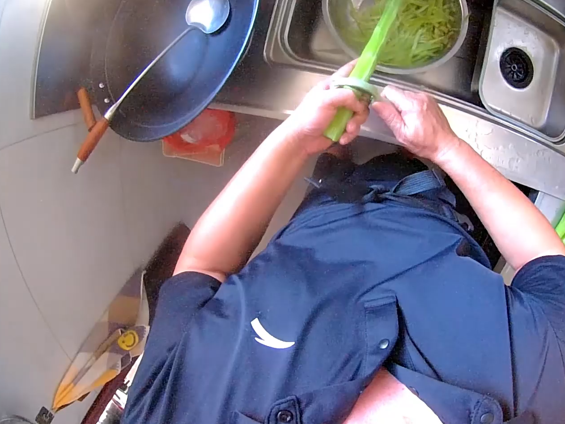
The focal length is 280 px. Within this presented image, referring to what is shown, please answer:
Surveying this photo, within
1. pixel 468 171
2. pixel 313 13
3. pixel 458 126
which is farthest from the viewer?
pixel 313 13

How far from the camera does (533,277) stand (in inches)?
8.12

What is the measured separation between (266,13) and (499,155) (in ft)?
1.825

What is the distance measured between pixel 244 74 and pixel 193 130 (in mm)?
233

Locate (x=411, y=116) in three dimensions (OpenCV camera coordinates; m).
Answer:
(0.165, -0.126, 0.316)

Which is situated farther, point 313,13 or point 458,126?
point 313,13

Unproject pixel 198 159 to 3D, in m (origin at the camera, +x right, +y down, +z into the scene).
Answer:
(-0.246, -0.147, 0.760)

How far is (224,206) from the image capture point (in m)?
0.351

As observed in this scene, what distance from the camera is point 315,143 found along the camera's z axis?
357 mm

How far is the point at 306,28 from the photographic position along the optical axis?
1.951ft

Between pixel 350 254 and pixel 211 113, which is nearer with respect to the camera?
pixel 350 254

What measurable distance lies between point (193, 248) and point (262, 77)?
352 millimetres

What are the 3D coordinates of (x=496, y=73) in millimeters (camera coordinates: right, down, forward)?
(506, -343, 457)

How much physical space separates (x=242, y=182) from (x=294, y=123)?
9.9cm

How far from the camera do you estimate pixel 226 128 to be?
0.662m

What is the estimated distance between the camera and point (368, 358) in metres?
0.174

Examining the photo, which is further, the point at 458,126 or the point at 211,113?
the point at 211,113

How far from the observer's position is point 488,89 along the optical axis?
0.483 m

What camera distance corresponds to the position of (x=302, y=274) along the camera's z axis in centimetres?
24.5

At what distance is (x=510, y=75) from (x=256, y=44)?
61.1 centimetres

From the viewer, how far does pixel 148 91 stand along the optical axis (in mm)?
440

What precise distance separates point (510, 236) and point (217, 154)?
0.709m

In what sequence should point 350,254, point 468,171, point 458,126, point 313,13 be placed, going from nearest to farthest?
1. point 350,254
2. point 468,171
3. point 458,126
4. point 313,13
